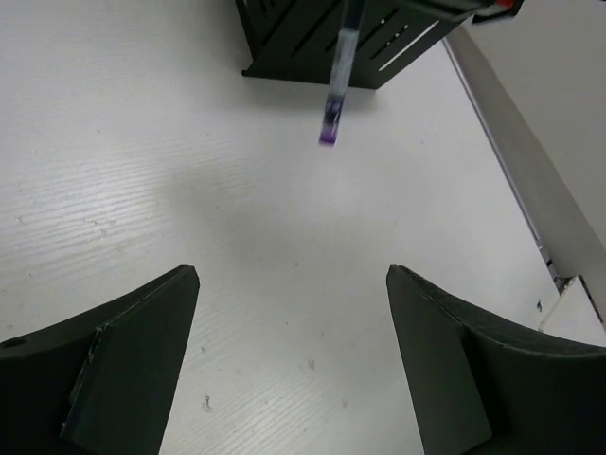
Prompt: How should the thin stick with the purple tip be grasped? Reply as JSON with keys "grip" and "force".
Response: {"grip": "pinch across its narrow width", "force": "gentle"}

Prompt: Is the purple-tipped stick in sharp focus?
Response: No, it's blurry.

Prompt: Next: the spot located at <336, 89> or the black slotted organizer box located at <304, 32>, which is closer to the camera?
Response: the spot located at <336, 89>

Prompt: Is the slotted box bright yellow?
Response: No, the slotted box is black.

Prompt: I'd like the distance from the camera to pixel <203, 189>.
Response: 291 millimeters

